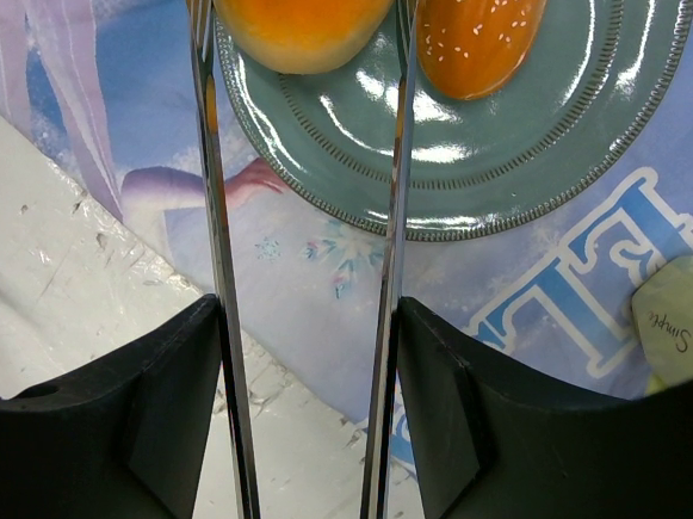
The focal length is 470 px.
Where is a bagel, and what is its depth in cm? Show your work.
Pixel: (304, 20)
Edges: (218, 14), (385, 14)
Span in pixels = 385 - 218 = 167 px
Real span: about 6.9 cm
Depth = focal length * real span / span in pixels = 470 * 6.9 / 167 = 19.4 cm
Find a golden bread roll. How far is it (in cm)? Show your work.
Pixel: (482, 2)
Edges: (418, 27), (538, 27)
Span in pixels = 538 - 418 = 120 px
Real span: about 5.1 cm
Depth = focal length * real span / span in pixels = 470 * 5.1 / 120 = 20.0 cm
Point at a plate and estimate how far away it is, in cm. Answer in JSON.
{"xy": [503, 158], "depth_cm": 24.0}
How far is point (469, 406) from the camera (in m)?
0.075
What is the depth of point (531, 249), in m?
0.256
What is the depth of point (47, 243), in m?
0.294
